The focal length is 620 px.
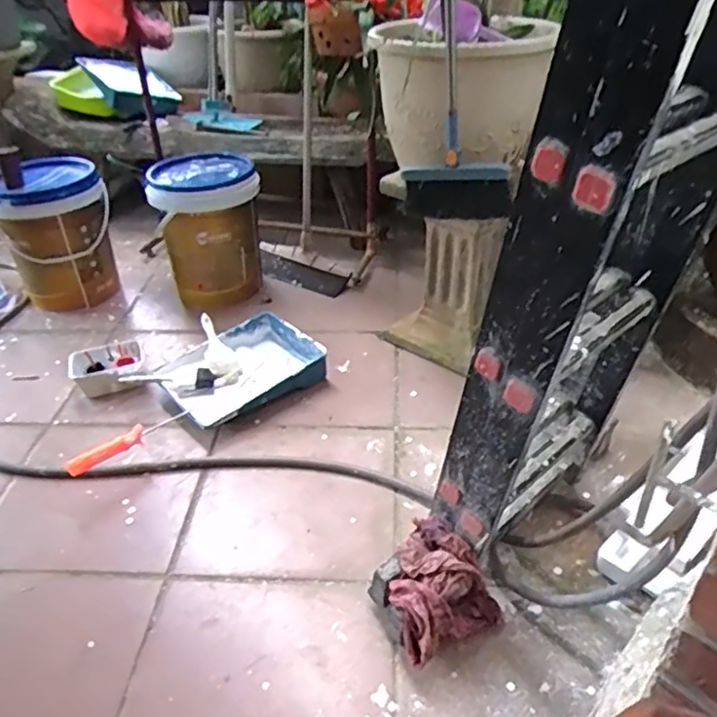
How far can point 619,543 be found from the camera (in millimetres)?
1069

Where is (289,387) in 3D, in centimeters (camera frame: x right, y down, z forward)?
(-16.3, 6.8, 147.4)

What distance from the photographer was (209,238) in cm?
171.3

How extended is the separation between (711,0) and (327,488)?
1.00 m

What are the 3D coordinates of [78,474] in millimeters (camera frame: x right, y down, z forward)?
(-560, 233, 1245)

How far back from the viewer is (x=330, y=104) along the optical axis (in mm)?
1830

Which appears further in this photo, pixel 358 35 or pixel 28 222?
pixel 28 222

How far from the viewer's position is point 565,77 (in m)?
0.58

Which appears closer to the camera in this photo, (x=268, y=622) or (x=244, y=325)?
(x=268, y=622)

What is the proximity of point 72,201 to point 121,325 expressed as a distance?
0.38 meters

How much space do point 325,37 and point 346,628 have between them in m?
1.32

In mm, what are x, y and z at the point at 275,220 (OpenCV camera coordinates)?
(-283, -469, 2119)

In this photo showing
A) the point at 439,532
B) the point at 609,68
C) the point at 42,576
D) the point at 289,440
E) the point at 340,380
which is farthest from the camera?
the point at 340,380

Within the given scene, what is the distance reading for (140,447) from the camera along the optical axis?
132.6 cm

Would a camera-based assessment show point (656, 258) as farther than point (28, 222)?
No

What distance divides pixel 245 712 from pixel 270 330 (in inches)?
37.55

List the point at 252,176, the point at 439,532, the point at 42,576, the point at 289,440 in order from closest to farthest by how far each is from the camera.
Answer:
the point at 439,532, the point at 42,576, the point at 289,440, the point at 252,176

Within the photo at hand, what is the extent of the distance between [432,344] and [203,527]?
0.72 meters

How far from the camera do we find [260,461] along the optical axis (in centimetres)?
131.9

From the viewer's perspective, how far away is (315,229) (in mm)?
1905

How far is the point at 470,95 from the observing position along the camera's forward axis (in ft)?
3.78

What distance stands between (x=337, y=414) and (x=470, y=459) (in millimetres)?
546

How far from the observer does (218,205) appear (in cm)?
169.4
